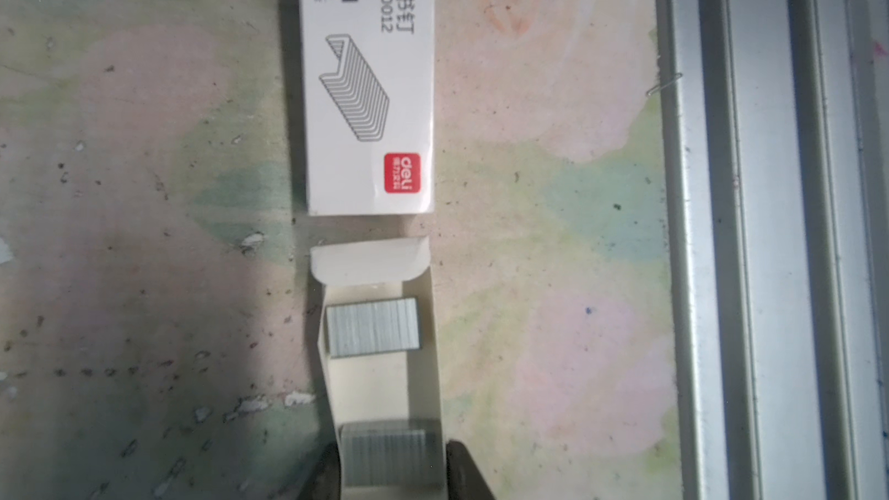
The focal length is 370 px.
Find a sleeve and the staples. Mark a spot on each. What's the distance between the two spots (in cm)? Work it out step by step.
Sleeve: at (368, 82), depth ≈ 8.8 cm
Staples: at (371, 328), depth ≈ 8.6 cm
Difference across the image ≈ 5.4 cm
Depth difference = 8.8 - 8.6 = 0.2 cm
Distance = √(difference across the image² + depth difference²) = √(5.4² + 0.2²) = 5.4 cm
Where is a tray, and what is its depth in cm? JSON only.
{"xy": [368, 386], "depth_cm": 8.9}
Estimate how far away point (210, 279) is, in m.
0.099
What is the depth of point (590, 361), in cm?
10.6
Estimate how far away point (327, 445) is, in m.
0.099
